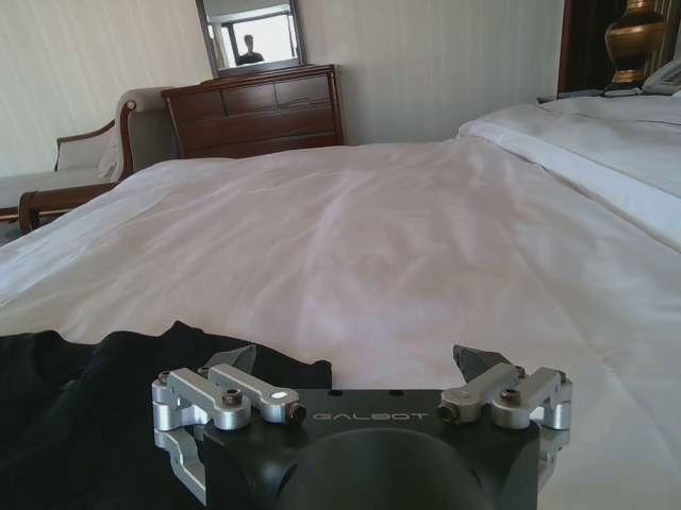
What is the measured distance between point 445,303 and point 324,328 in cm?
12.2

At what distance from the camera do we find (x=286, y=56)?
3.02 m

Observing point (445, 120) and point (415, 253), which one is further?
point (445, 120)

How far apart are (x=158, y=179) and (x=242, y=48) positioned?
7.542ft

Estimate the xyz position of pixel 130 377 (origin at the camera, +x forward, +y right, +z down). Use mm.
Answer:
(358, -177, 104)

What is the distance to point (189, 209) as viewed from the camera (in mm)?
823

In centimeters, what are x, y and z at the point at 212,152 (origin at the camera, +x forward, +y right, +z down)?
(287.6, -85.1, -73.4)

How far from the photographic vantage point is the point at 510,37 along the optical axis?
2886mm

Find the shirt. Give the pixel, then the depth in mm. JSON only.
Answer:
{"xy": [118, 408], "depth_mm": 333}

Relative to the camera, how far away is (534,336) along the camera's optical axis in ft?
1.16

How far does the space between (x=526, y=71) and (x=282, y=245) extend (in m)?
3.08

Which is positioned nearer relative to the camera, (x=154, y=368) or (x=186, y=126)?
(x=154, y=368)

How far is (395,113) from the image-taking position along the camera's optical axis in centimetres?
315.0

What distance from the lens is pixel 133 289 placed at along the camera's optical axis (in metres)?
0.53

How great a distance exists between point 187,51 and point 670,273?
134.00 inches

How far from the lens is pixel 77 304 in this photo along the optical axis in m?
0.51

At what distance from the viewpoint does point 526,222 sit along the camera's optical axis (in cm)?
55.8

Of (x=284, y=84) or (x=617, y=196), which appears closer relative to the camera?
(x=617, y=196)
